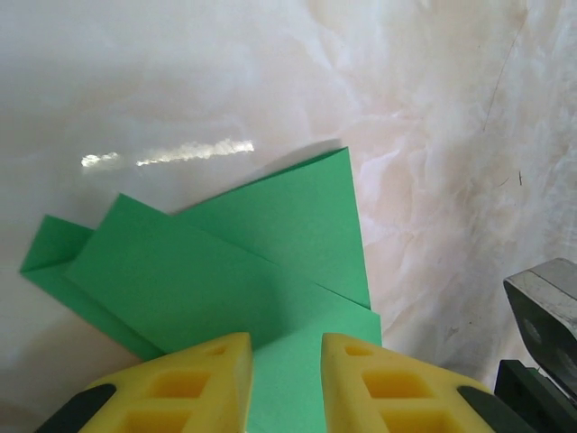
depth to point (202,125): 7.7 cm
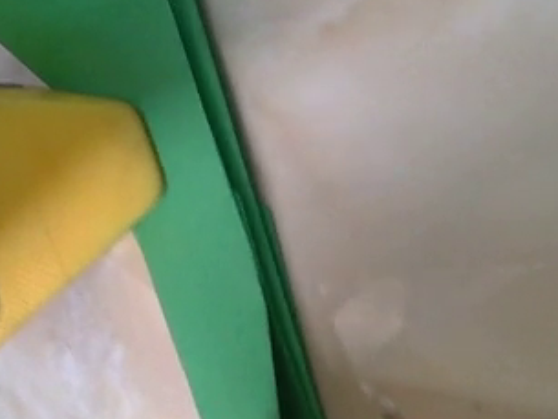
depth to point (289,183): 8.3 cm
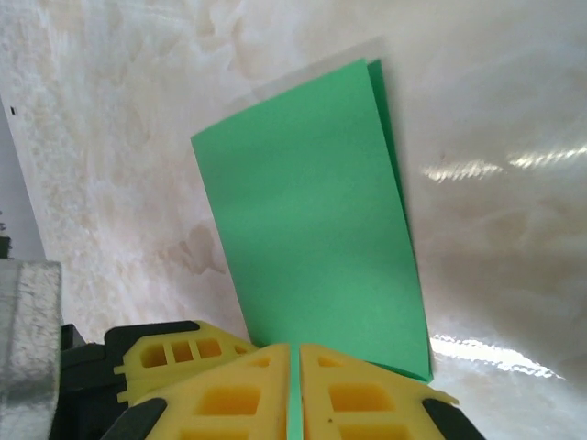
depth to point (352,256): 12.1 cm
